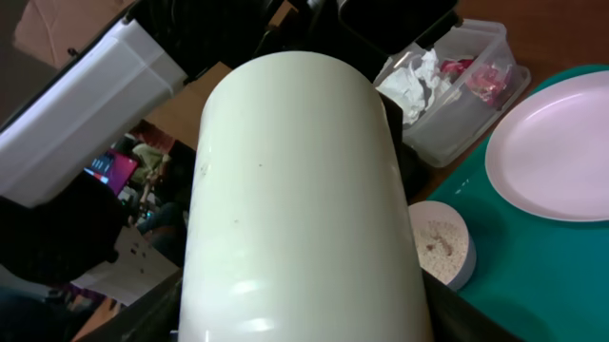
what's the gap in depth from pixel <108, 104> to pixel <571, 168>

0.116 metres

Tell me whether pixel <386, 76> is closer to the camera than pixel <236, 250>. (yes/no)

No

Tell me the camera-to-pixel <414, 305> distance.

0.069 metres

